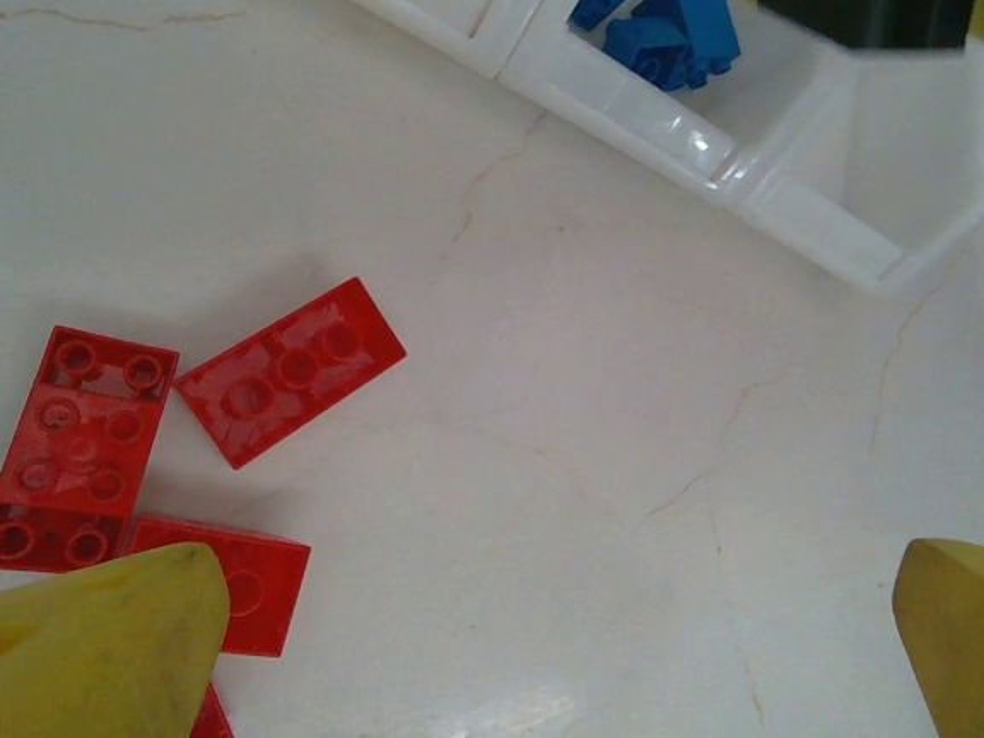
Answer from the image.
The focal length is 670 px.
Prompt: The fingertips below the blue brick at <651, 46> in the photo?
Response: Yes.

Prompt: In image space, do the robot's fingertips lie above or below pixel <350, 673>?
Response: Above.

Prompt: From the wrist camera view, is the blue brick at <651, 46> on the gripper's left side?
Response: No.

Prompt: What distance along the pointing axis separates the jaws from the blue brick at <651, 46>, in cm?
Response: 23.7 centimeters.

